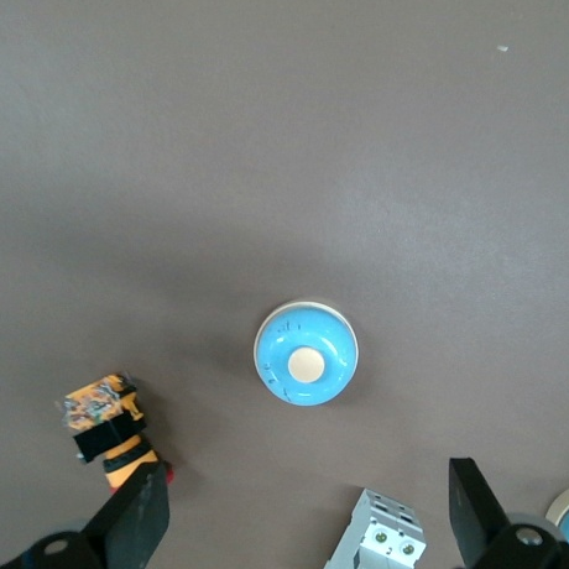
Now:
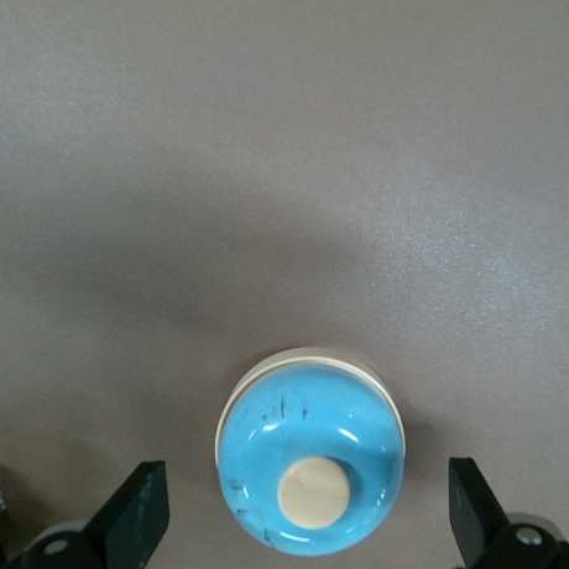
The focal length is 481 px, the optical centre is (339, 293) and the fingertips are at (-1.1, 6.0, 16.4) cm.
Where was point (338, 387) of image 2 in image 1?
[317, 316]
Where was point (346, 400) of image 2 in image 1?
[321, 321]
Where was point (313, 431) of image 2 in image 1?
[304, 336]
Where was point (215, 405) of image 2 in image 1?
[252, 333]
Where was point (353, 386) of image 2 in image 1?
[325, 315]
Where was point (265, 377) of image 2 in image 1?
[278, 315]
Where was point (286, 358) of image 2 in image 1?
[288, 303]
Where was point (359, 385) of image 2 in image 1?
[328, 314]
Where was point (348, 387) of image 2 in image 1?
[322, 316]
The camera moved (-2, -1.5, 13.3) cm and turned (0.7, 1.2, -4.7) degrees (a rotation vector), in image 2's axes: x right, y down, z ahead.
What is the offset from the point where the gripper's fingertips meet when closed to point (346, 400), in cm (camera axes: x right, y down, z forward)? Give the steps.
Match in image 1: (321, 321)
Lens distortion: small
Corrected for the turn = (321, 321) rotated by (-0.7, -1.2, 4.7) degrees = (308, 325)
Disparity in y = 325 − 400 = -75 px
Pixels from centre = 325 − 293 = 32 px
Depth = (focal length × move down − pixels from centre × move ahead) ÷ disparity = (481 × (-1.5) − 32 × 13.3) ÷ (-75) = (-721.5 − 425.6) ÷ (-75) = -1147.1 ÷ (-75) = 15.3 cm
Right of the camera = (x − centre x) × depth ÷ focal length = (346 − 339) × 15.3 ÷ 481 = 0.2 cm
Down from the camera = (y − centre y) × depth ÷ focal length = (400 − 293) × 15.3 ÷ 481 = 3.4 cm
Offset = (right, down, depth) − fingertips = (0.2, 3.4, 15.3) − (-1.1, 6.0, 16.4) = (1.3, -2.6, -1.1) cm
Between the fingers? no
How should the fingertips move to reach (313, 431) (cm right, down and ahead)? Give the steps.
Match in image 1: (304, 336)
Lens distortion: small
Corrected for the turn = (304, 336) rotated by (-0.7, -1.2, 4.7) degrees = (290, 339)
Disparity in y = 339 − 431 = -92 px
Pixels from centre = 339 − 293 = 46 px
Depth = (focal length × move down − pixels from centre × move ahead) ÷ disparity = (481 × (-1.5) − 46 × 13.3) ÷ (-92) = (-721.5 − 611.8) ÷ (-92) = -1333.3 ÷ (-92) = 14.5 cm
Right of the camera = (x − centre x) × depth ÷ focal length = (313 − 339) × 14.5 ÷ 481 = -0.8 cm
Down from the camera = (y − centre y) × depth ÷ focal length = (431 − 293) × 14.5 ÷ 481 = 4.2 cm
Offset = (right, down, depth) − fingertips = (-0.8, 4.2, 14.5) − (-1.1, 6.0, 16.4) = (0.3, -1.8, -1.9) cm
Between the fingers? no
